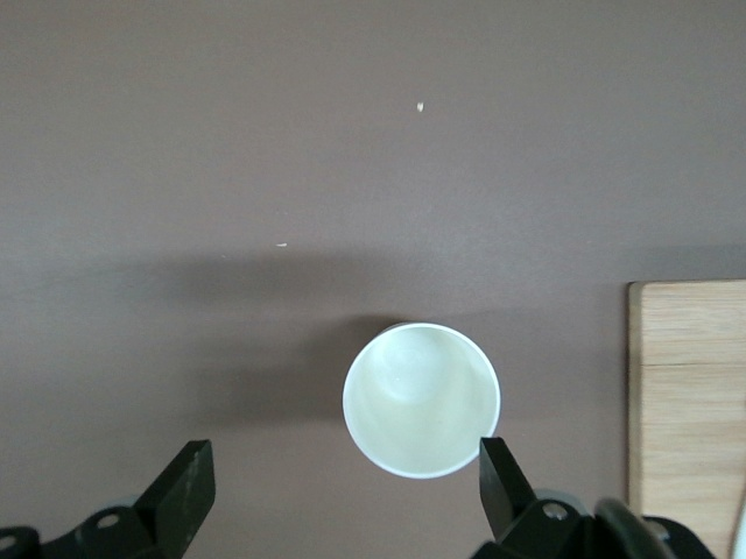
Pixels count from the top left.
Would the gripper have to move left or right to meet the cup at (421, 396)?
right
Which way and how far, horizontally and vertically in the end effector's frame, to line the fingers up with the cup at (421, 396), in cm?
4.1 cm right and 2.8 cm down
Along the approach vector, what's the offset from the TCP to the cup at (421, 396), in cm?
about 12.1 cm
